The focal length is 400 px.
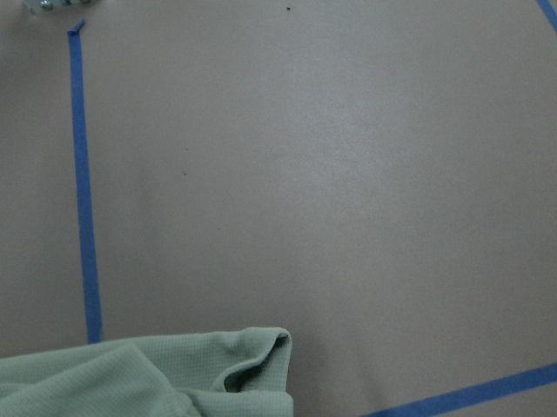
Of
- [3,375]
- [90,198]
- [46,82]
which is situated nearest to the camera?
[3,375]

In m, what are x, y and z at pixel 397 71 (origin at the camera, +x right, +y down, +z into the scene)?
(0.095, -0.110, 0.325)

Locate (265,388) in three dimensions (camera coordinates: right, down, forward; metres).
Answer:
(-0.009, 0.108, 0.238)

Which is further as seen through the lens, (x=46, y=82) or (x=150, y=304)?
(x=46, y=82)

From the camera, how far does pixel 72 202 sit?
28.9 cm

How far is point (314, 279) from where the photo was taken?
0.866ft

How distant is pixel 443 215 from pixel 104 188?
24.2cm

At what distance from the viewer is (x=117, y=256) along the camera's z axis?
0.896ft

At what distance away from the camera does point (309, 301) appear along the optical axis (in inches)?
10.19

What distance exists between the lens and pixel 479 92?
31.6 centimetres

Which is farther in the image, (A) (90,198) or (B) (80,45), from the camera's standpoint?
(B) (80,45)

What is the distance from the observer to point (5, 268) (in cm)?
27.1

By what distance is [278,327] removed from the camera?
0.831 ft

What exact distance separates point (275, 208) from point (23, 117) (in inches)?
8.45

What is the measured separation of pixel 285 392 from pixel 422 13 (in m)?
0.32

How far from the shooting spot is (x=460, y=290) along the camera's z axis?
10.22 inches

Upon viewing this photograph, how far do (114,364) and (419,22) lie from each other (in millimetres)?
350

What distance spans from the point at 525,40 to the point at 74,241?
1.270 ft

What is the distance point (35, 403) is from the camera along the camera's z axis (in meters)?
0.23

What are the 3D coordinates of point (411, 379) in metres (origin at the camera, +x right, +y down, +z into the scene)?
(0.079, 0.103, 0.241)

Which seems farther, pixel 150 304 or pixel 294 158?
pixel 294 158

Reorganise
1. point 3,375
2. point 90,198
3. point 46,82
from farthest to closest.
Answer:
point 46,82, point 90,198, point 3,375

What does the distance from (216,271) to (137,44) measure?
0.691 ft
